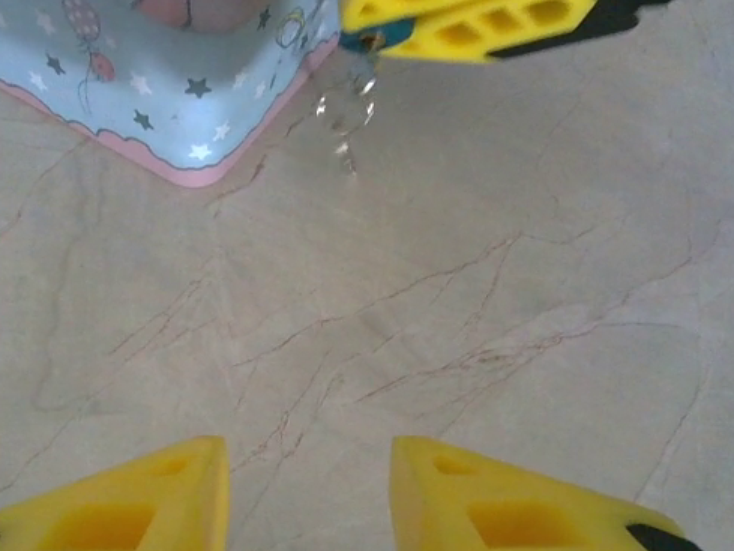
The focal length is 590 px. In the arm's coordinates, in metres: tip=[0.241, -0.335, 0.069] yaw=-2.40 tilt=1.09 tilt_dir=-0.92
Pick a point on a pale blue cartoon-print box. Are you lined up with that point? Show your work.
Pale blue cartoon-print box: pixel (158, 14)
Spot straight below the gripper: (267, 531)
Error right in the image ≈ -0.036 m
Error up in the image ≈ 0.094 m
Image right, in the arm's axes = (cos(yaw), sin(yaw)) = (cos(-2.40), sin(-2.40)) = (-0.737, -0.675)
Image up, in the arm's axes = (-sin(yaw), cos(yaw)) = (0.675, -0.737)
Move = error right * image right + error up * image up = -0.036 * (-0.737, -0.675) + 0.094 * (0.675, -0.737) = (0.090, -0.045) m
Goal = tip + move = (0.241, -0.335) + (0.090, -0.045) = (0.331, -0.380) m
Length of the move = sqrt(0.090^2 + (-0.045)^2) = 0.101 m
Lined up (within 0.02 m)? 0.101 >= 0.02, so no
